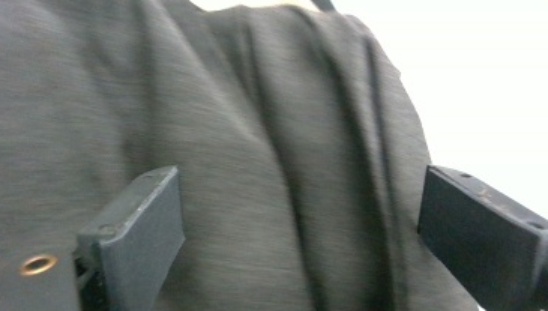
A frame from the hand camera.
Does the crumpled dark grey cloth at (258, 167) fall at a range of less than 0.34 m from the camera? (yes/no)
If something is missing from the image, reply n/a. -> Yes.
